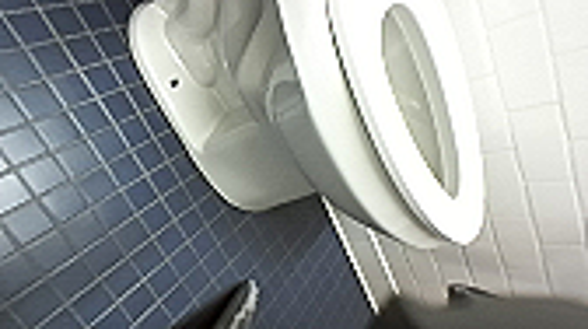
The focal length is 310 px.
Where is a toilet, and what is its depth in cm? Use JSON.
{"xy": [309, 89], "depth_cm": 33.0}
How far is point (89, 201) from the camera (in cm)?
51.5
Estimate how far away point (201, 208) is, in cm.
65.7
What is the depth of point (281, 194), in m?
0.642
